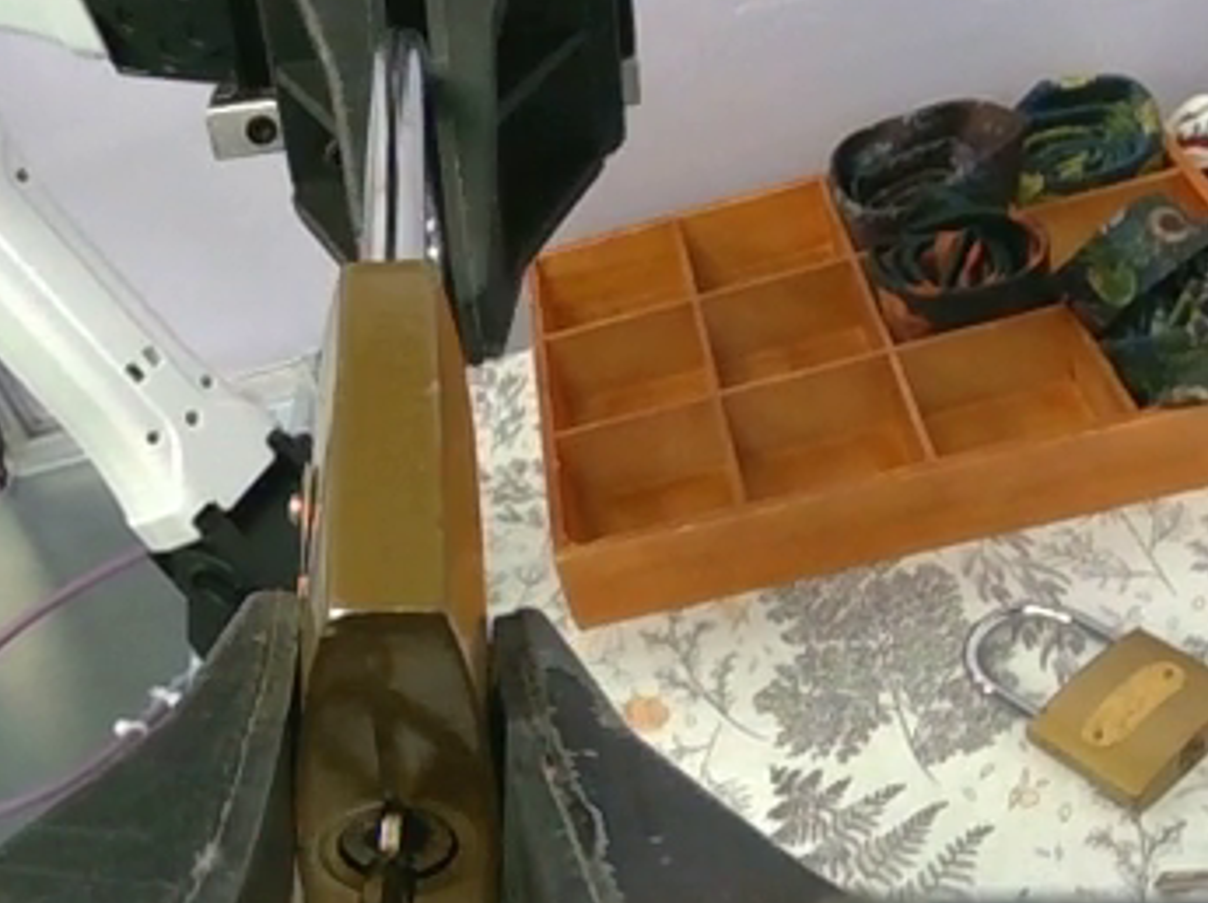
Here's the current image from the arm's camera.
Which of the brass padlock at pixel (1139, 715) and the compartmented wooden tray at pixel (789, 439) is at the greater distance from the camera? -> the compartmented wooden tray
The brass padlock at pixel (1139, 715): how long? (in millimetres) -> 105 mm
